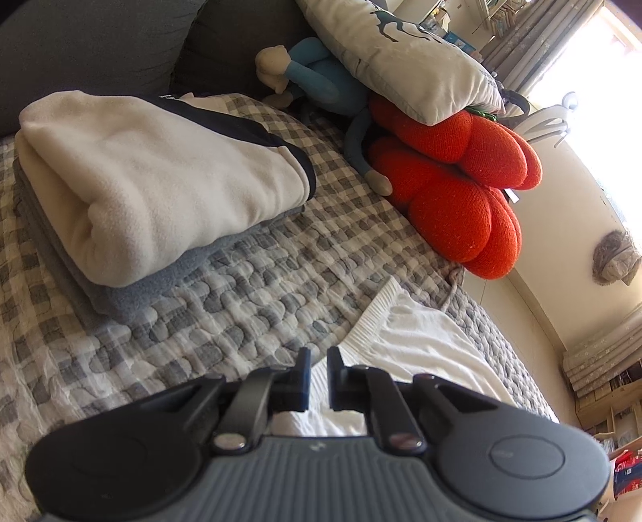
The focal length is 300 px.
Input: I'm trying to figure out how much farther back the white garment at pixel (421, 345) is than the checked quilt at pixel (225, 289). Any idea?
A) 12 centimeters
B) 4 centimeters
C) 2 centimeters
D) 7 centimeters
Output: D) 7 centimeters
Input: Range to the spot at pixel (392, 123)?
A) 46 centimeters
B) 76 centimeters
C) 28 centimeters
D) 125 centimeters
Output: A) 46 centimeters
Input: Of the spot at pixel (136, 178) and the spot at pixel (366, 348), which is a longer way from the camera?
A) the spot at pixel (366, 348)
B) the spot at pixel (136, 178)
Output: A) the spot at pixel (366, 348)
